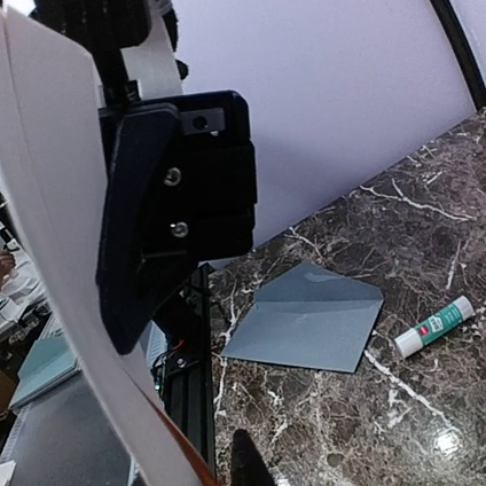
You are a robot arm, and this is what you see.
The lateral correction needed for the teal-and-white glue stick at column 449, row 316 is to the right.
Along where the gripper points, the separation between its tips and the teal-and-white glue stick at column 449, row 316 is 21.4 cm.
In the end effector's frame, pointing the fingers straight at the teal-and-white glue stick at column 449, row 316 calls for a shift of 25.0 cm to the right and 12.3 cm down.
